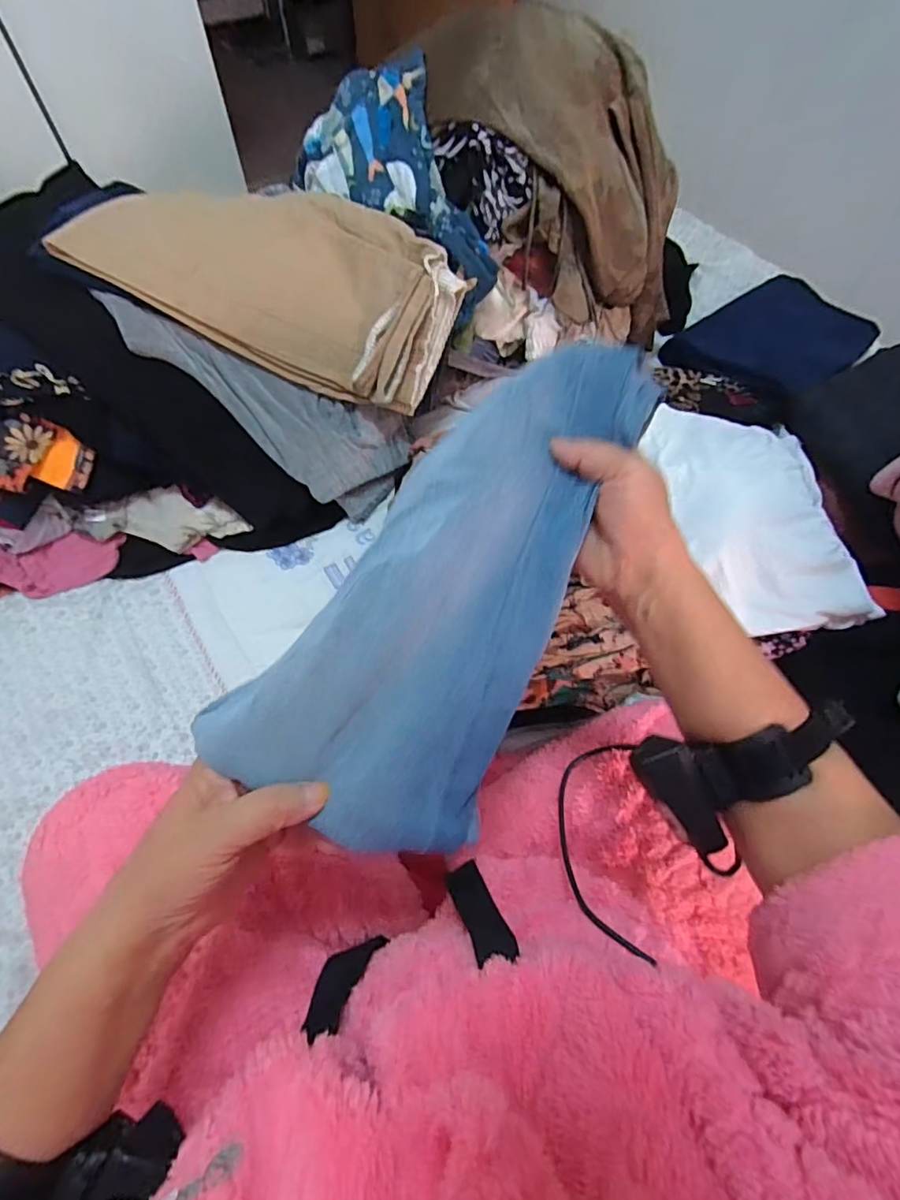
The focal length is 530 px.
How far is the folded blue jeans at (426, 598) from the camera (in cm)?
32.6
